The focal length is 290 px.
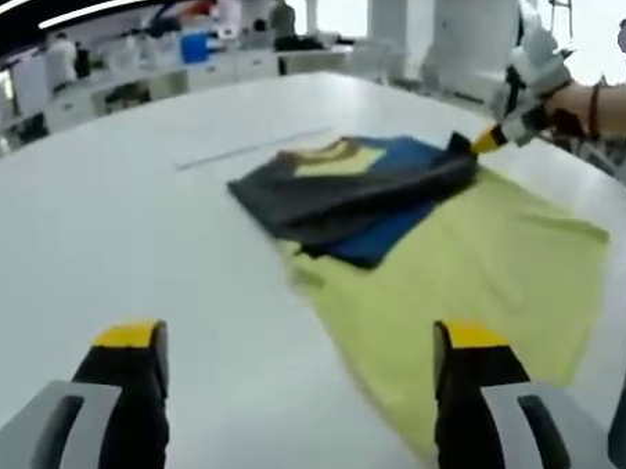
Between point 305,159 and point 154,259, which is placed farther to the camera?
point 305,159

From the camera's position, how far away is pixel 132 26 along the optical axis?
4.154 meters

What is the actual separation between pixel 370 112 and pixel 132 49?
6.547ft

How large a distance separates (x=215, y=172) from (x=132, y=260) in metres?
0.186

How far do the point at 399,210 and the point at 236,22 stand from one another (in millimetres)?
6391

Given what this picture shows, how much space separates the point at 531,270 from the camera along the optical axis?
23.1 centimetres

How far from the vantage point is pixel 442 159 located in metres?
0.364

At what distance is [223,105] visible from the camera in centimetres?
68.6

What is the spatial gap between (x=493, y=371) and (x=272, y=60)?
2667 millimetres

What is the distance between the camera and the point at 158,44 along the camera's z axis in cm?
169.8

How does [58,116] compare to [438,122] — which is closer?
[438,122]

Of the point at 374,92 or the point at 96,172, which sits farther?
the point at 374,92

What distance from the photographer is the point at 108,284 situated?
0.219m

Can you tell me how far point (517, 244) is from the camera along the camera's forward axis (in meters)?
0.260

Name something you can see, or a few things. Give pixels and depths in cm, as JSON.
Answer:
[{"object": "yellow template", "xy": [495, 277], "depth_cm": 22.9}, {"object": "big white table", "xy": [51, 277], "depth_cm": 21.4}]

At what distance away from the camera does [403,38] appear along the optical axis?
3.307 m

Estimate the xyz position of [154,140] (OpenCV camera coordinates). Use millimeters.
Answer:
(-316, -181, 503)

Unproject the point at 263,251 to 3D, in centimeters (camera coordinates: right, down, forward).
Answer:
(-4.4, 1.5, 26.4)
